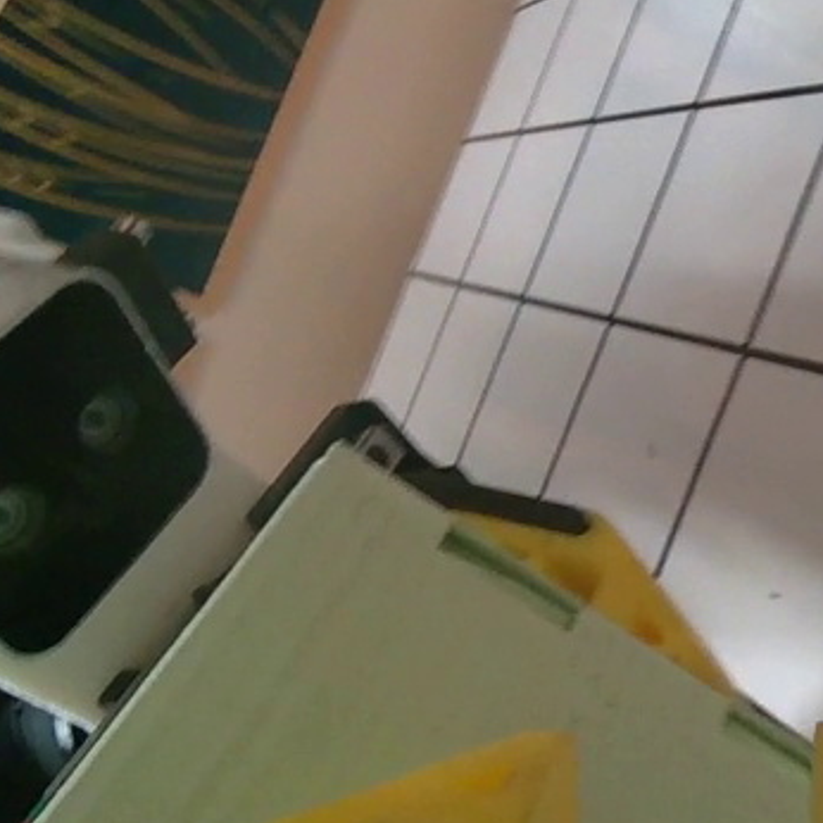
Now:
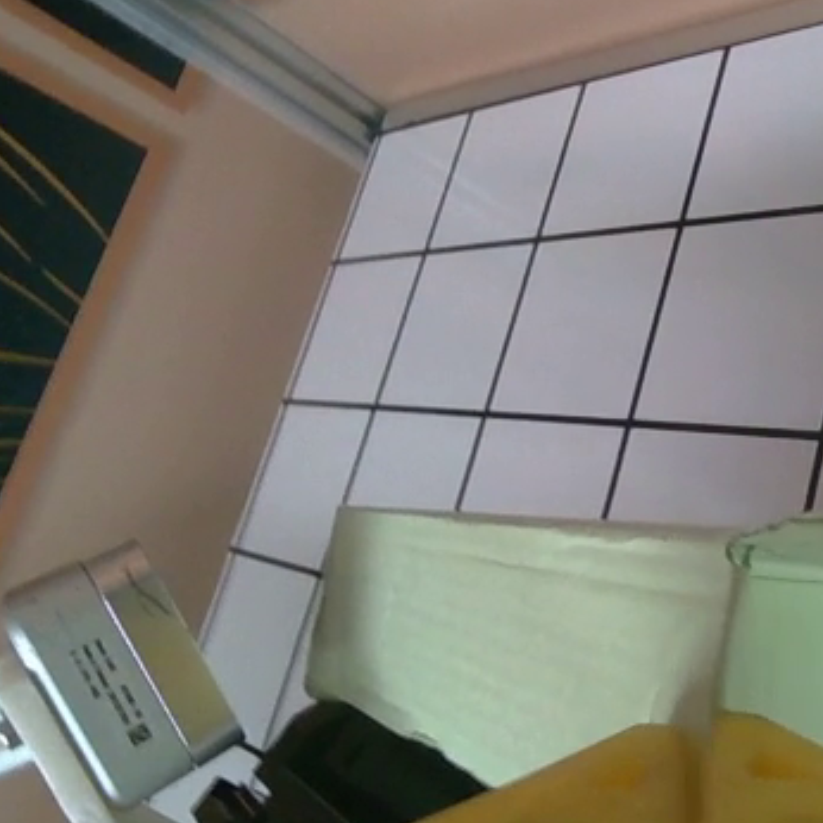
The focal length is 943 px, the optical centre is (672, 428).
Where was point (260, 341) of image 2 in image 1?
[460, 93]
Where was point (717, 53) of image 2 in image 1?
out of view
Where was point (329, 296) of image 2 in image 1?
[511, 41]
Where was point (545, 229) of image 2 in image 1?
out of view
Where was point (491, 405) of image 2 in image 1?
[601, 112]
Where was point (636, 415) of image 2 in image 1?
[706, 97]
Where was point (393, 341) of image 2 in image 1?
[546, 70]
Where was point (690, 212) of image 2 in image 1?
out of view
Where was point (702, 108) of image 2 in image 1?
out of view
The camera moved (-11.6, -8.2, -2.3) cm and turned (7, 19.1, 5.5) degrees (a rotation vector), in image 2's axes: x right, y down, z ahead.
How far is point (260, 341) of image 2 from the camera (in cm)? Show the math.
Same point in image 1: (460, 93)
Lens distortion: small
Corrected for the turn = (460, 93) rotated by (-7, -19.1, -5.5) degrees = (73, 219)
Parallax in x = 73 - 260 = -187 px
Pixels from centre = 73 - 672 = -599 px
Depth = (focal length * move right - pixels from centre * move ahead) / parallax = (943 * (-11.6) - (-599) * (-2.3)) / (-187) = (-10938.8 - 1377.7) / (-187) = -12316.5 / (-187) = 65.9 cm
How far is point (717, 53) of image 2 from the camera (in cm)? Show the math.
Same point in image 1: out of view, so can't triangulate
Estimated depth: about 47.0 cm
